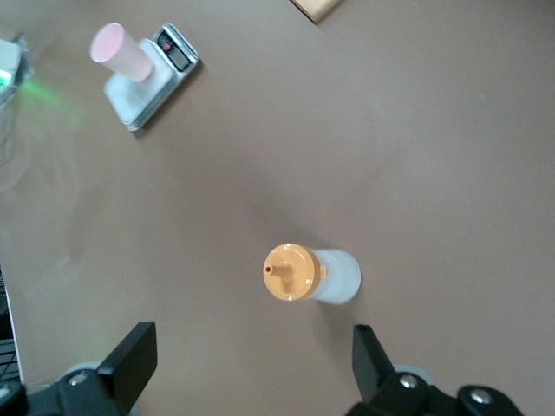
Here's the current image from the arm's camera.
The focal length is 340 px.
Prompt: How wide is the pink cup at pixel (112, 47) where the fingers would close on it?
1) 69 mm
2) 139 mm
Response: 1

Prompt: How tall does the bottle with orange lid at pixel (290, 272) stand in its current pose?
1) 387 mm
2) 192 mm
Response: 2

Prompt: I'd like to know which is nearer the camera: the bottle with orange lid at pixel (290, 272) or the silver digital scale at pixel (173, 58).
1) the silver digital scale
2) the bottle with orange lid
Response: 2

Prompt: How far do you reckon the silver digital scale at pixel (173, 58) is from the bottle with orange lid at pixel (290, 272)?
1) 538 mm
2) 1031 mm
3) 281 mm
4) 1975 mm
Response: 1

